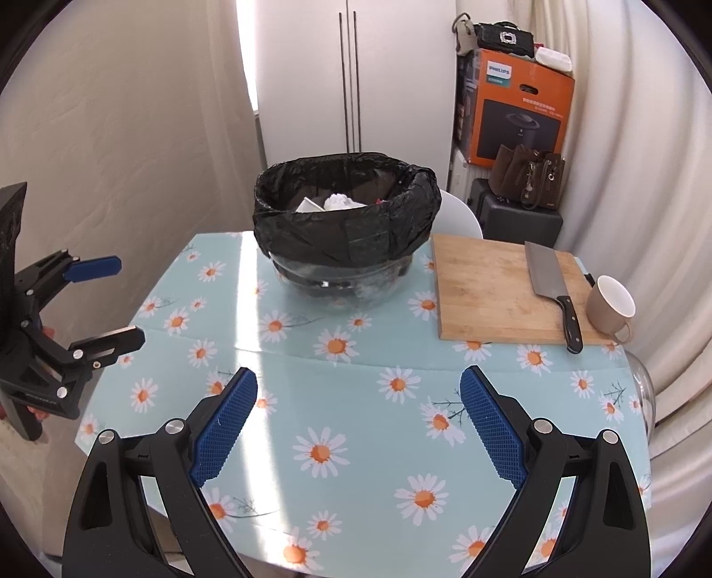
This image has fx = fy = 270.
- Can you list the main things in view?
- There is a bin with a black liner, a wooden board, a knife, a mug, a flowered tablecloth, an orange box, some bags, a white cabinet, curtains and parts of black grippers with blue pads.
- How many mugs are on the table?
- There is one mug on the table.
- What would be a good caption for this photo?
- Robot grippers reach toward a sunlit table with a daisy tablecloth, a lined bin and a knife on a board.
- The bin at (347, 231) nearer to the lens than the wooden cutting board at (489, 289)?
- yes
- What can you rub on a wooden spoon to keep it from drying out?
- Food-safe mineral oil
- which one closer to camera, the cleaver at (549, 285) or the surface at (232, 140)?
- the cleaver at (549, 285)
